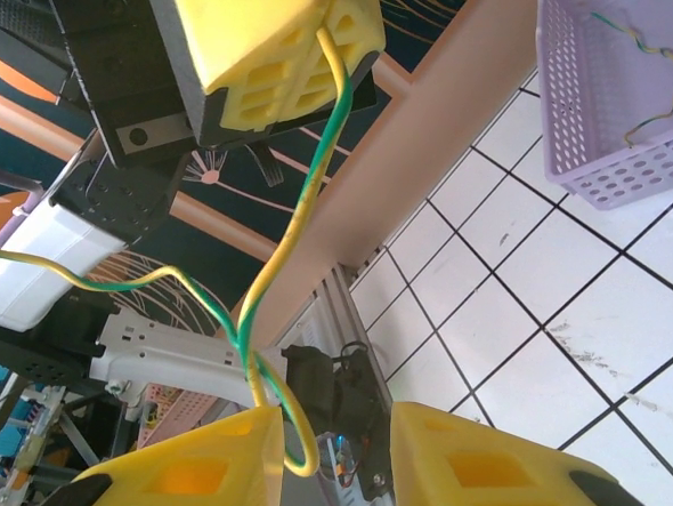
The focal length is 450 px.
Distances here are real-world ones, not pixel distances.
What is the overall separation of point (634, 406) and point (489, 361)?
14.4cm

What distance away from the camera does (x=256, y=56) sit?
0.098 meters

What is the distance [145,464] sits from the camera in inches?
2.60

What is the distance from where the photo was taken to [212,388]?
483mm

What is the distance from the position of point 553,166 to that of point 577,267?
0.342 feet

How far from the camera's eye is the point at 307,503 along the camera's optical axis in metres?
0.607

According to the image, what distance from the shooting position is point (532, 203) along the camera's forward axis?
20.86 inches

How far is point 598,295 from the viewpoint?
16.45 inches

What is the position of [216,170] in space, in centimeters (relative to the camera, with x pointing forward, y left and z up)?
(69.9, 18.8, 12.8)

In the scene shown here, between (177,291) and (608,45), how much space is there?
72.0 cm

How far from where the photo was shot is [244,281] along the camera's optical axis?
813 mm

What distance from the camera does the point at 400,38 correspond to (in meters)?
0.655

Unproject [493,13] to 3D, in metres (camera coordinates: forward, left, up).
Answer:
(0.652, -0.225, 0.344)

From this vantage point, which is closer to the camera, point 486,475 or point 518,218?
point 486,475

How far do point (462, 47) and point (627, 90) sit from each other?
256mm

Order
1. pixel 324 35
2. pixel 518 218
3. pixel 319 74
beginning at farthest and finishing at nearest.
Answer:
pixel 518 218 > pixel 319 74 > pixel 324 35

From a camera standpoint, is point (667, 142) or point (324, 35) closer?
point (324, 35)
